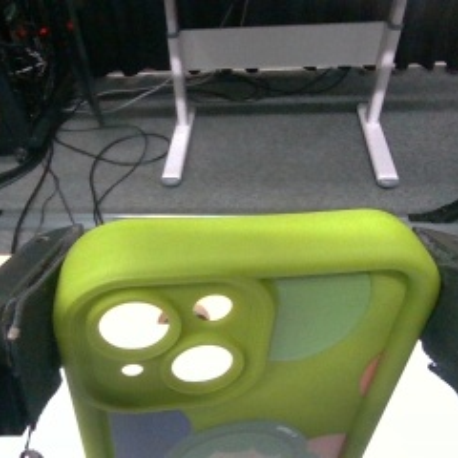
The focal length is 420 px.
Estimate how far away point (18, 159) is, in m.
1.633
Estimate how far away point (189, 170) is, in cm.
156.5
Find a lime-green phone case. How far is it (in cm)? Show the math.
Location: (239, 321)
Edge pixels: (56, 333), (418, 333)
Size in pixels = 418 - 56 = 362 px
Real size ≈ 7.0 cm
Distance from the camera = focal length * real size / size in pixels = 420 * 7.0 / 362 = 8.1 cm
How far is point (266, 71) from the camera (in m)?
2.010
